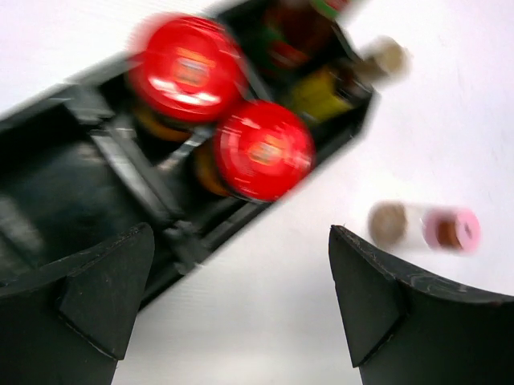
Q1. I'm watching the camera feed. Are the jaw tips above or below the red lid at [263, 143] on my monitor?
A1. Below.

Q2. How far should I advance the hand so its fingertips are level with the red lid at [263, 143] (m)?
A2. About 0.073 m.

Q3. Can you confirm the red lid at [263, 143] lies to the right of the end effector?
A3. Yep.

